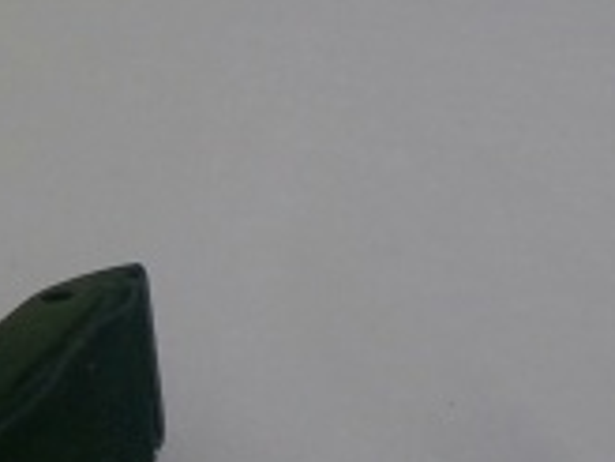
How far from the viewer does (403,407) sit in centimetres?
17.4

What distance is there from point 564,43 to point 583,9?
0.04 m

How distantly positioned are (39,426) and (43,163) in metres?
0.14

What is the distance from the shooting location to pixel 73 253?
0.603ft

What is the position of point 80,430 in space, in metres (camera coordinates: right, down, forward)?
(-0.020, 0.018, 0.078)

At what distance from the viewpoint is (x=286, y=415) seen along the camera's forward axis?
0.17 metres

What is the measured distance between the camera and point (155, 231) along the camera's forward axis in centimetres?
19.4

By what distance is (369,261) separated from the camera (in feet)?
0.67

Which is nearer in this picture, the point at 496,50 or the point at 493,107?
the point at 493,107

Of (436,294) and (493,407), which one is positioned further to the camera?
(436,294)

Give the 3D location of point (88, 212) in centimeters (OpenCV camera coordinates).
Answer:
(-4.8, -0.4, 19.3)

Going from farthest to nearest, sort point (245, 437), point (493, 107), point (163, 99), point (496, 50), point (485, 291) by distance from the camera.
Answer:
point (496, 50), point (493, 107), point (163, 99), point (485, 291), point (245, 437)

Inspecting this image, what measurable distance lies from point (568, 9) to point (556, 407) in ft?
0.72

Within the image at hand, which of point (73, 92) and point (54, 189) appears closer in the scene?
point (54, 189)

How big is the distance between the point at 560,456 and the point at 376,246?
0.226ft

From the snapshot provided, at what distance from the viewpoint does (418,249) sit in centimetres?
21.0

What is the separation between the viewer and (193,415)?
0.16 metres

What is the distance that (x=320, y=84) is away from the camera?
252 millimetres

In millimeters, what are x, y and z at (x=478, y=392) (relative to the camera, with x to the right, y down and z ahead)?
(39, 37, 182)

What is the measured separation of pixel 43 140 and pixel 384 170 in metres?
0.09

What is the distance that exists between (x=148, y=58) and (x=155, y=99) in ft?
0.06

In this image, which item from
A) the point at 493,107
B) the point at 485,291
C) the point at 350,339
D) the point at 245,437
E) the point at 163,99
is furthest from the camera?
the point at 493,107

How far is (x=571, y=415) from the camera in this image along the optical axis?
0.603 feet
